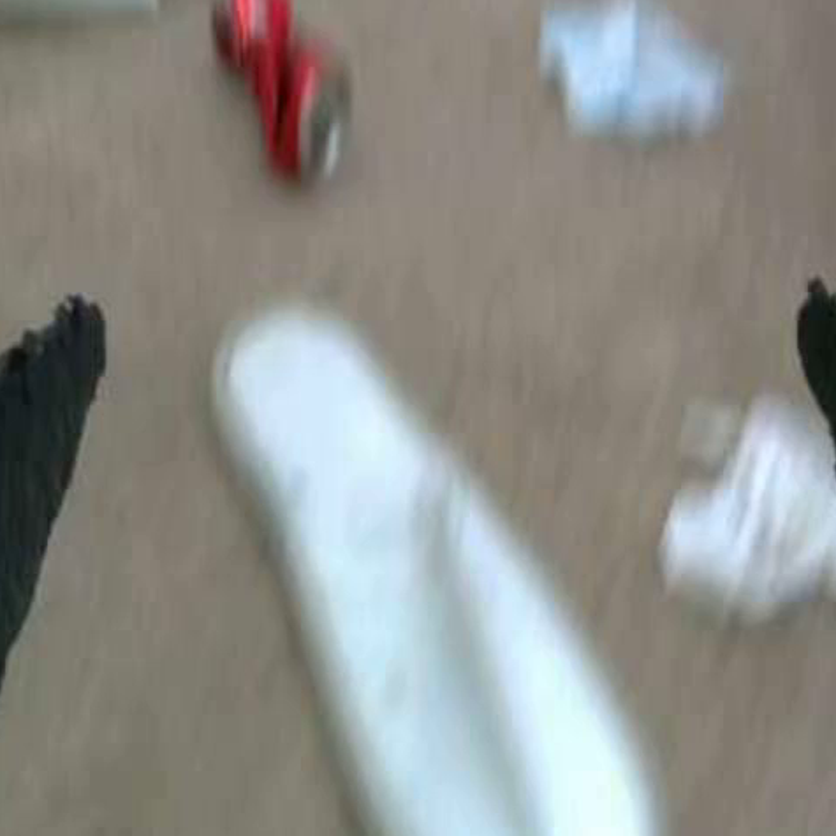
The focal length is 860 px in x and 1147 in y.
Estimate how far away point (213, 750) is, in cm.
32.8
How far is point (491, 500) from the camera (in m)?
0.414
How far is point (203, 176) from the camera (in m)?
0.511
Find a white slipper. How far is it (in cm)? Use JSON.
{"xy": [500, 771], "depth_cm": 31.2}
